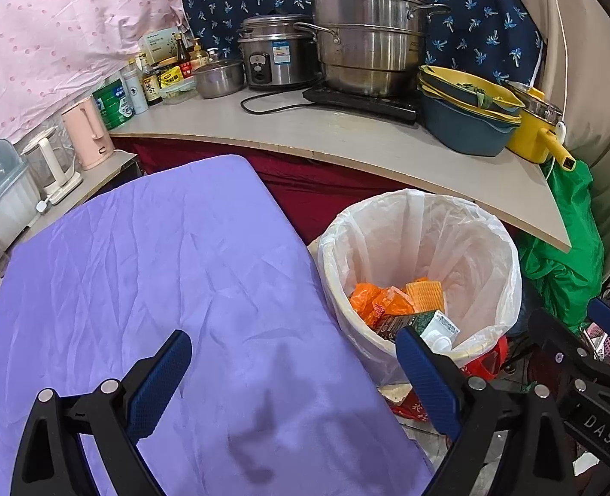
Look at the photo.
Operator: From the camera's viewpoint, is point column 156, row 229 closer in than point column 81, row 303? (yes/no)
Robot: No
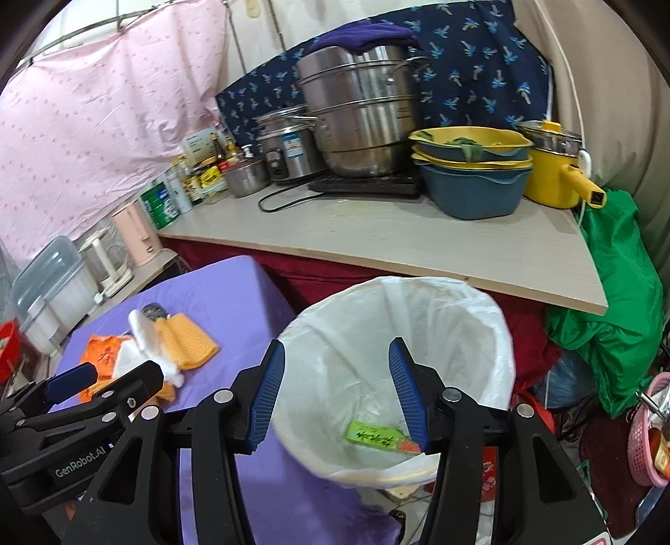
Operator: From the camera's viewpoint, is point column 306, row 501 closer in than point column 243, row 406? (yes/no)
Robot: No
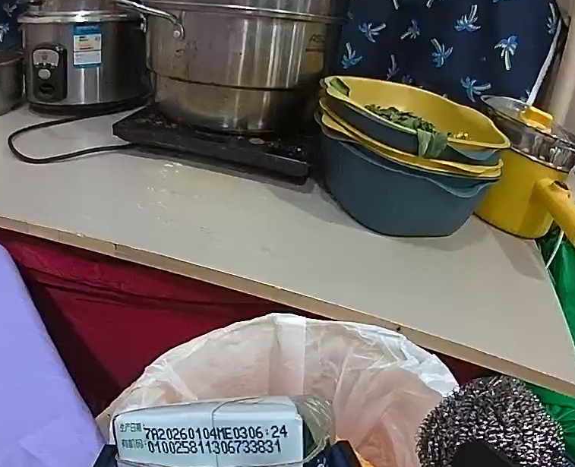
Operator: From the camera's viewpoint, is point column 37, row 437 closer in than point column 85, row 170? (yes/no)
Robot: Yes
